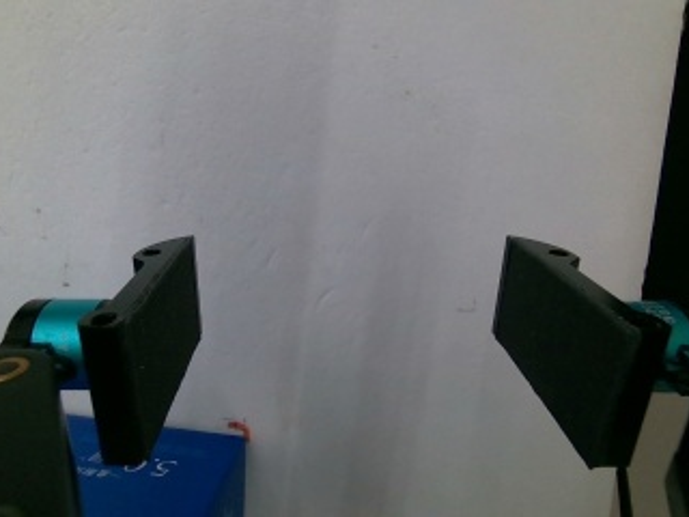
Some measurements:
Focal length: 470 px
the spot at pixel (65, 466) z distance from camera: 50mm
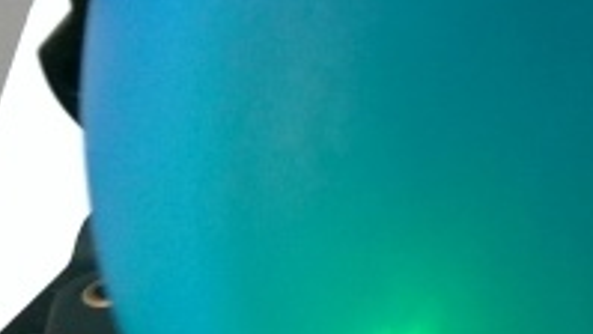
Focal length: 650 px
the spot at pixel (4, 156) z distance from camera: 271mm
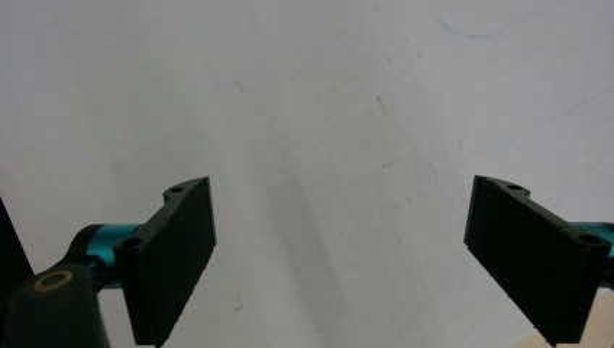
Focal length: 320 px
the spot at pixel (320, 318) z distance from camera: 194mm
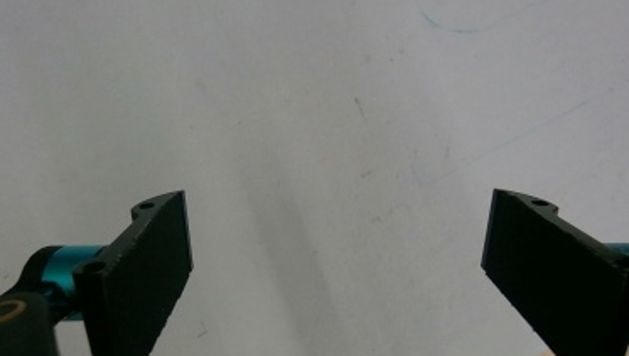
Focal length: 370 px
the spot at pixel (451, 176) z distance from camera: 226mm
